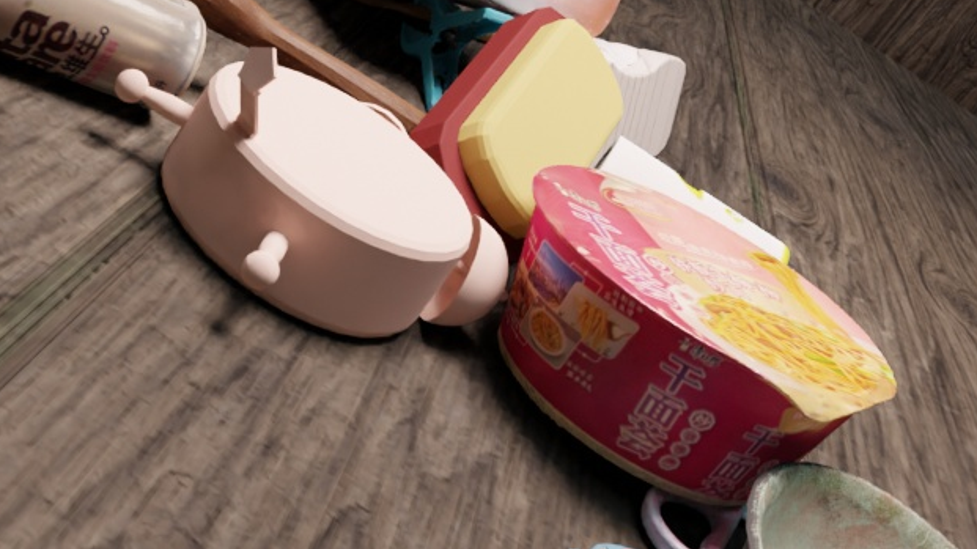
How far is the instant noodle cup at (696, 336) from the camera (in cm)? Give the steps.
Edge pixels: (536, 176), (887, 401)
Real size across the line of sight ≈ 18.9 cm
Size in the image = √((887 − 536)² + (401 − 176)²) = 417 px
Focal length ≈ 1440 px
Distance = focal length × real size ÷ size in the image = 1440 × 18.9 ÷ 417 = 65.3 cm
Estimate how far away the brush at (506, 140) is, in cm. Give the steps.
Edge pixels: (593, 38), (454, 183)
Real size across the line of sight ≈ 10.5 cm
Size in the image = √((593 − 454)² + (183 − 38)²) = 201 px
Distance = focal length × real size ÷ size in the image = 1440 × 10.5 ÷ 201 = 75.2 cm
